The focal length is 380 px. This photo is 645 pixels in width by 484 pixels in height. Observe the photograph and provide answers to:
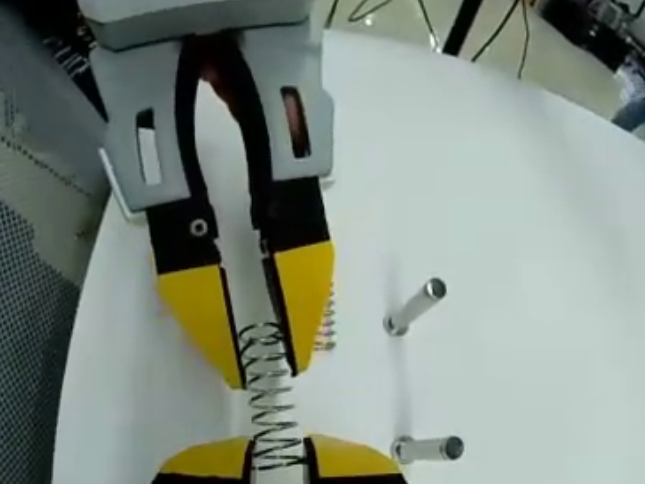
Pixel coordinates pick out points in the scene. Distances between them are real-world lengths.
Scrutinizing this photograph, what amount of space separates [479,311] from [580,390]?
12.1 centimetres

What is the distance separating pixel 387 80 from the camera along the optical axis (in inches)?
14.84

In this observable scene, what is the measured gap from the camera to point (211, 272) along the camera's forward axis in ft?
0.384

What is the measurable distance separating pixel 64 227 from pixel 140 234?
0.196ft

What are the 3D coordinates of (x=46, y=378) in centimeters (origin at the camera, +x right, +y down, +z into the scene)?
(-17.8, 8.7, 18.4)

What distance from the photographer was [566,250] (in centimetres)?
30.6

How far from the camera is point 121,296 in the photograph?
8.07 inches

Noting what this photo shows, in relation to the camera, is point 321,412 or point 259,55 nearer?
point 259,55

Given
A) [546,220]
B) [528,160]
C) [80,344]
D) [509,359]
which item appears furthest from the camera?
[528,160]

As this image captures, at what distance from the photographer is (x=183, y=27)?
10.0 centimetres

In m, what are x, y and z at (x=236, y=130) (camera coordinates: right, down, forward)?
(-0.068, -0.093, 0.295)

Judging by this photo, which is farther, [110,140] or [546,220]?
[546,220]

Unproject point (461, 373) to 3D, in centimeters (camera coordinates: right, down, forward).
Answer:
(9.3, 8.2, 22.3)

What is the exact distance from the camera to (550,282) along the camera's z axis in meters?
0.280

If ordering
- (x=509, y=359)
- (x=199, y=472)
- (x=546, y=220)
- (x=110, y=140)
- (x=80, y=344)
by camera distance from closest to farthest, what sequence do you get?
(x=199, y=472) → (x=110, y=140) → (x=80, y=344) → (x=509, y=359) → (x=546, y=220)

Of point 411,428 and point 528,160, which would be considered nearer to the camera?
point 411,428

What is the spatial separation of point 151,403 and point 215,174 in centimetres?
16.7

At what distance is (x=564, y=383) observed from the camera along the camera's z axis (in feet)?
0.767

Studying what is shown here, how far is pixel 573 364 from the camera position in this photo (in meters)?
0.245

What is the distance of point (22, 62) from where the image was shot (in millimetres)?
162

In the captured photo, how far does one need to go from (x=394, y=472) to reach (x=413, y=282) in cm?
17.9

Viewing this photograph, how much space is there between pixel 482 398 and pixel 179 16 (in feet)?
0.842

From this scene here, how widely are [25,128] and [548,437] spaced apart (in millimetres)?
419
